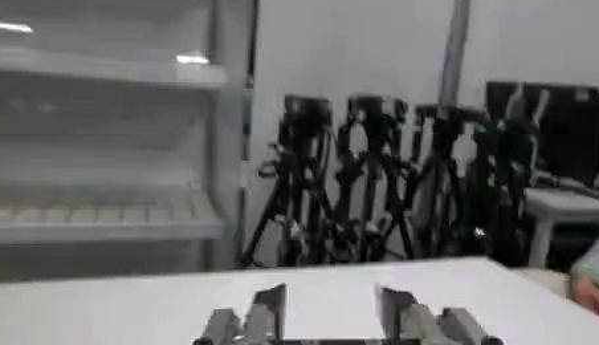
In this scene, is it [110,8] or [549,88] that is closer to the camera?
[110,8]

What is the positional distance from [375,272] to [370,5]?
133.1 cm

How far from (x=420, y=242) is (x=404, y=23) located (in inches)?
35.26

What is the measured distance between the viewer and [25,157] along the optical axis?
1251 millimetres

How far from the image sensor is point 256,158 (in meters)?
1.621

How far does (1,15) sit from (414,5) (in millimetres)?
1438

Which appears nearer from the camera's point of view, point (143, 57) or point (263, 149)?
point (143, 57)

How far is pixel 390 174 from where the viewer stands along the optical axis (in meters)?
1.484

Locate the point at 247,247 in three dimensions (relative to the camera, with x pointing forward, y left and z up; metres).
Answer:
(1.584, 0.189, -0.273)

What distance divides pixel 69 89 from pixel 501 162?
1440 millimetres

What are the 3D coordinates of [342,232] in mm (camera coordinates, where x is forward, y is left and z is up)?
(1375, -137, -192)

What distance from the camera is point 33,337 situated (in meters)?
0.454

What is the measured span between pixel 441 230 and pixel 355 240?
30.2 centimetres

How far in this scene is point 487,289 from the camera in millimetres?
683

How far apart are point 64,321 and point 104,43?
40.26 inches

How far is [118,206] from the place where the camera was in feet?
3.805

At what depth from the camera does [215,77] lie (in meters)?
1.067

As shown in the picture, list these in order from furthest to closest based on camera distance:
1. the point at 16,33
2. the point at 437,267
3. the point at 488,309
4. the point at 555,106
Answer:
the point at 555,106 → the point at 16,33 → the point at 437,267 → the point at 488,309

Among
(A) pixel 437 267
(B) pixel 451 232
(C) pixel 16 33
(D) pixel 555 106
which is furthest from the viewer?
(D) pixel 555 106

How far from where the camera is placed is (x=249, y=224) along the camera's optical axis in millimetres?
1601

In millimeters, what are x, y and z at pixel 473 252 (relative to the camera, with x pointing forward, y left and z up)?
(1462, -593, -273)

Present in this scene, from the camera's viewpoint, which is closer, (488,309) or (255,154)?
(488,309)

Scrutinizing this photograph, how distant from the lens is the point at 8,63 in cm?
89.7
